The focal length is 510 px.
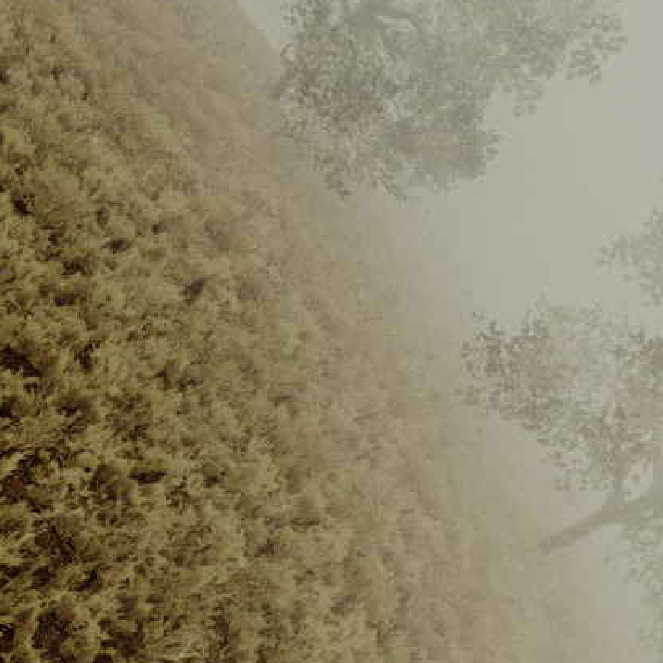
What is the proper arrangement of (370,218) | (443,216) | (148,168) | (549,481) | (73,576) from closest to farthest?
1. (73,576)
2. (148,168)
3. (370,218)
4. (549,481)
5. (443,216)

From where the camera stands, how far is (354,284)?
44.3 ft

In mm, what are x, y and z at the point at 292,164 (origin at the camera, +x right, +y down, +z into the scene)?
(-1143, -4428, 14531)

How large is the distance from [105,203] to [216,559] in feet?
14.6

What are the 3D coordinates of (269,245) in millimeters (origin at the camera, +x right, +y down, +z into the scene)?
(-1226, -1598, 10031)

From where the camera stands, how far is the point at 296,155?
14.6 m

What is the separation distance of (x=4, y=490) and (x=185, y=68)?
34.5 ft

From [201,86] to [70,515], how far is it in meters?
10.9

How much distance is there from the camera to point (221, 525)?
4.36m

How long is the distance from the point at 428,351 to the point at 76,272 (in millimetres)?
11579

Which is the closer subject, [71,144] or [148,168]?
[71,144]

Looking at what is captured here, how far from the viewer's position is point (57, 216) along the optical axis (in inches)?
210

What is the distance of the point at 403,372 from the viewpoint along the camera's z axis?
13.3 meters

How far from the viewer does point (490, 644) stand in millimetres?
7639

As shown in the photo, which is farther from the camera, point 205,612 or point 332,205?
point 332,205

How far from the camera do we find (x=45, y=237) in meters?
5.14

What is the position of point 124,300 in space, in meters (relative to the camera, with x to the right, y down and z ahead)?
(-2.30, -0.33, 5.56)

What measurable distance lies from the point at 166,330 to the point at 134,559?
2651 millimetres

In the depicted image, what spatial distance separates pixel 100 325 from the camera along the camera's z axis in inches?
199

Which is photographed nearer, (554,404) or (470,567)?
(470,567)

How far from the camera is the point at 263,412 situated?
20.1ft

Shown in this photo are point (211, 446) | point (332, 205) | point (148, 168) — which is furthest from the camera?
point (332, 205)
